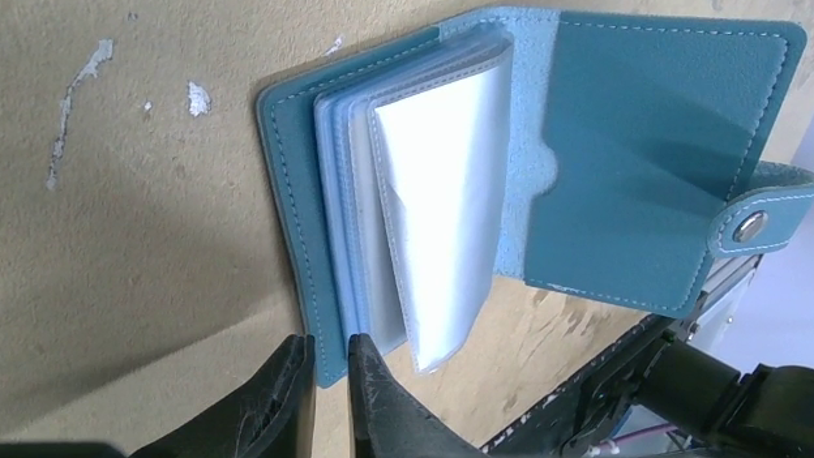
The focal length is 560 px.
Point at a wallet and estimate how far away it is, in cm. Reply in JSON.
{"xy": [526, 145], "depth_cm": 18.3}
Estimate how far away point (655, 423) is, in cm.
48.4
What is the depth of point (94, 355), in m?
0.129
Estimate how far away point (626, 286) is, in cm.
19.3
